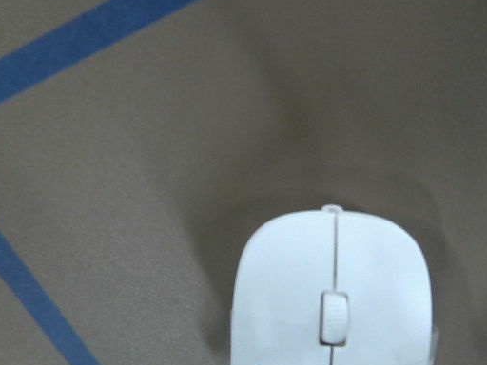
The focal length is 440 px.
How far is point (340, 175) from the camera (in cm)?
13.8
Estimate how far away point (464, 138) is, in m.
0.133
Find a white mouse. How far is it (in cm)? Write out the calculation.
Position in the image: (332, 311)
Opposite edges: (233, 303), (431, 303)
Apparent size = 431 - 233 = 198 px
True size: about 5.9 cm
Distance from the camera = focal length * true size / apparent size = 440 * 5.9 / 198 = 13.1 cm
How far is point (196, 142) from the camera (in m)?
0.134
